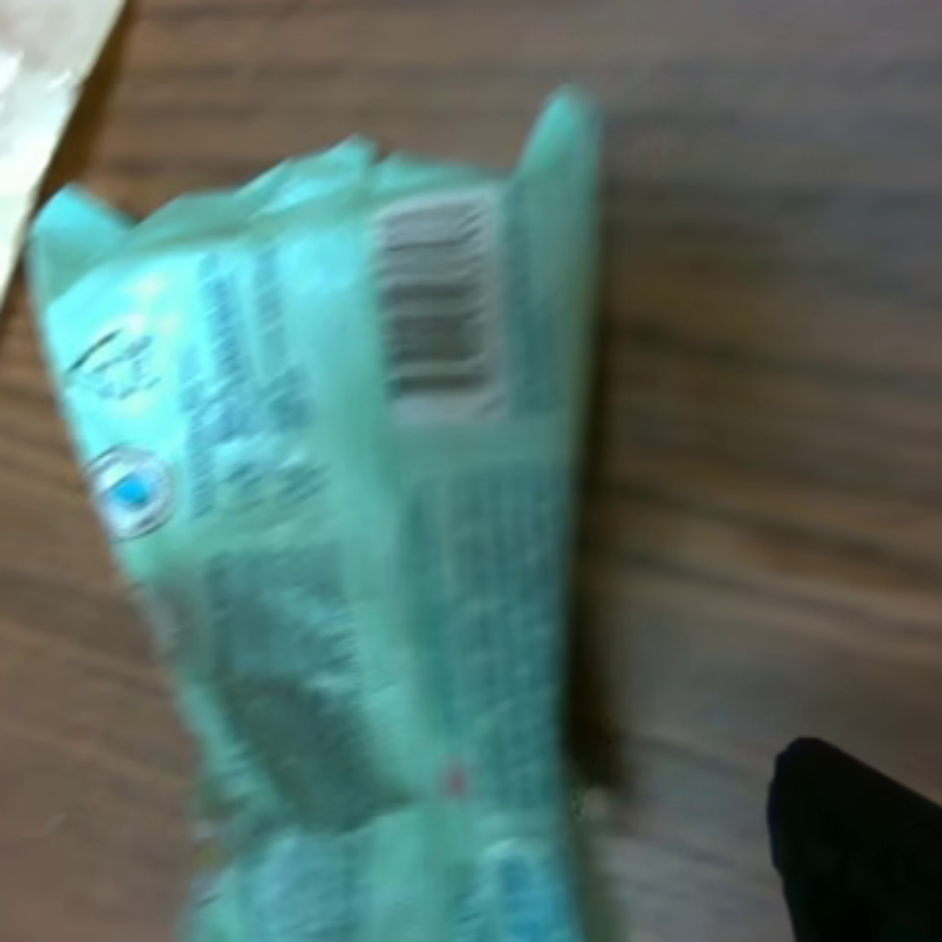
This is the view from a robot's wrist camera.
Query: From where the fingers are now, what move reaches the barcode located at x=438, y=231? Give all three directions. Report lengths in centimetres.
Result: 0.5 cm to the right / 5.5 cm up / 3.1 cm forward
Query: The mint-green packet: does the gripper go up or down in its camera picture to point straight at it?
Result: Up
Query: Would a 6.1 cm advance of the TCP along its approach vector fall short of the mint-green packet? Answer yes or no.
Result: No
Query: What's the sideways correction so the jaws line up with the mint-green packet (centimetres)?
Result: 1.0 cm to the left
